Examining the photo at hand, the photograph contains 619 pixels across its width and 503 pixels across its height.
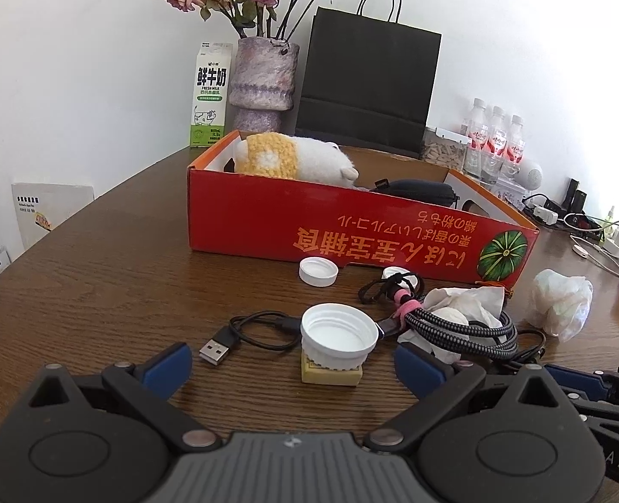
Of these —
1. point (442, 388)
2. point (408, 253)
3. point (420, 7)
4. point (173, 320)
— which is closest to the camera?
point (442, 388)

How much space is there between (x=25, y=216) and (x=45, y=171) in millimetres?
227

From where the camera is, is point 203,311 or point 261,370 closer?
point 261,370

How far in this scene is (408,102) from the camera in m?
0.56

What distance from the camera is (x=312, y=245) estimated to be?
256 mm

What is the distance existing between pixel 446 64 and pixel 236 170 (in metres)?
0.63

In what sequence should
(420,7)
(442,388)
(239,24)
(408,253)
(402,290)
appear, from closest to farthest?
(442,388)
(402,290)
(408,253)
(239,24)
(420,7)

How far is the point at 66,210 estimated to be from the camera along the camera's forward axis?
2.602 feet

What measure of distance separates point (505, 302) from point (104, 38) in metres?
1.00

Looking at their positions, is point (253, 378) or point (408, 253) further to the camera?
point (408, 253)

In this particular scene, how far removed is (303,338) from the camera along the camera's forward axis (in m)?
0.16

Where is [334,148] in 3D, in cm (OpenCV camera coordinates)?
(2.6, -10.5, 31.6)

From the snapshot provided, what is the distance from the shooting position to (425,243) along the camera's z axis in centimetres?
25.9

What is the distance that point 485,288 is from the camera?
8.48 inches

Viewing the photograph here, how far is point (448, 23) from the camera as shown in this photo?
1.834 feet

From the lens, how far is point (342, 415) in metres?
0.15

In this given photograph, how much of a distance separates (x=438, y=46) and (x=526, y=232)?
0.46 m

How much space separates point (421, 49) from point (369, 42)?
10.4cm

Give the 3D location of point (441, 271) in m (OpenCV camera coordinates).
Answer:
(0.121, 0.018, 0.276)

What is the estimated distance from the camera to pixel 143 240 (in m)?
0.26

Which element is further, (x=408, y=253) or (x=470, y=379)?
(x=408, y=253)

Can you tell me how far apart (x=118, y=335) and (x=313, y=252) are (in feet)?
0.53

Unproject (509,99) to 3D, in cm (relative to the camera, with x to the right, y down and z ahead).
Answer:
(51.3, -39.3, 63.0)
